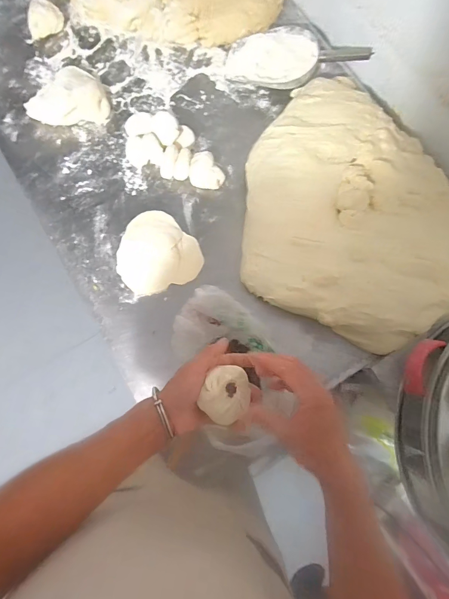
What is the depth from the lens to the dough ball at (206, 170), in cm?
70.1
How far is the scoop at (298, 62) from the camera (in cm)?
76.3
